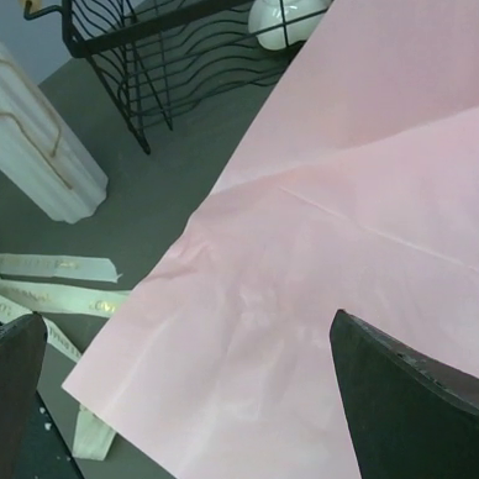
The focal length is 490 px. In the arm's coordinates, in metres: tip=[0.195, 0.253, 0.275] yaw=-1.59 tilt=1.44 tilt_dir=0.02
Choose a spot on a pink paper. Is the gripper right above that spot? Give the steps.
Pink paper: pixel (406, 187)
Spot straight below the gripper: (296, 462)
Gap right in the picture ~ 0.127 m
Gap up in the picture ~ 0.227 m
Picture right, in the arm's axes = (cos(yaw), sin(yaw)) = (cos(-1.59), sin(-1.59)) = (-0.019, -1.000)
Picture up, in the arm's axes = (-sin(yaw), cos(yaw)) = (1.000, -0.019)
Move = gap right * picture right + gap up * picture up = 0.127 * (-0.019, -1.000) + 0.227 * (1.000, -0.019) = (0.225, -0.131) m
Target = tip + move = (0.195, 0.253) + (0.225, -0.131) = (0.420, 0.122) m
Length of the move = sqrt(0.225**2 + (-0.131)**2) = 0.260 m
Lined up (within 0.02 m)? 0.260 >= 0.02, so no
